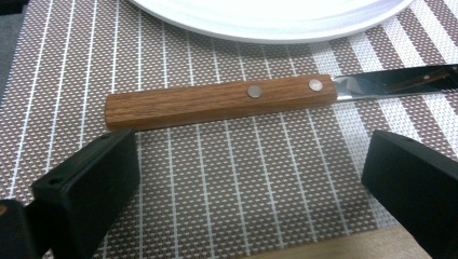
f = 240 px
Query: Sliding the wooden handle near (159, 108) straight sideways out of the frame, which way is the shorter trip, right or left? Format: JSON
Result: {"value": "left"}
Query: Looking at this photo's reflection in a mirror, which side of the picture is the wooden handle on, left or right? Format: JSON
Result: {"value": "right"}
